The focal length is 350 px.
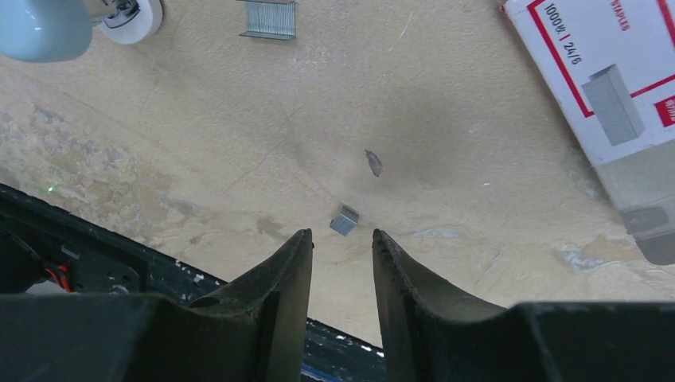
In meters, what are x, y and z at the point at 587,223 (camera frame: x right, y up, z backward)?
(0.110, -0.012, -0.155)

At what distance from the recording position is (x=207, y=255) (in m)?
0.232

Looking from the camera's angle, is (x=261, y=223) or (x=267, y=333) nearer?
(x=267, y=333)

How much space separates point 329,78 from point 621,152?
0.109m

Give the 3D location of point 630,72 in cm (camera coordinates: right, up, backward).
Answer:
(8.6, 3.7, -10.2)

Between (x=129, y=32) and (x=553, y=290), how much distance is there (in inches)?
9.21

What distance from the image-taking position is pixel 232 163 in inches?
7.07

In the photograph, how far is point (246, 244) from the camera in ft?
0.708

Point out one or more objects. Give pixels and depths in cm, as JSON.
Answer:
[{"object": "staple strip", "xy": [269, 19], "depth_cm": 13.2}]

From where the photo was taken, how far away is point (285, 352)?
82 millimetres

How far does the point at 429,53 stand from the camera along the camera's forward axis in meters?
0.127

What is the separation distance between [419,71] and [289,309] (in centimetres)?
9.8

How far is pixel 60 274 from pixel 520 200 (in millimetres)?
323

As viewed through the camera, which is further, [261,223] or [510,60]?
[261,223]

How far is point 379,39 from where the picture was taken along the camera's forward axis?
0.420ft

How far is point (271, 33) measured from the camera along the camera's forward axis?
134 mm

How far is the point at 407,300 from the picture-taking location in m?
0.077

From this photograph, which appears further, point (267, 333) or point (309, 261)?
point (309, 261)
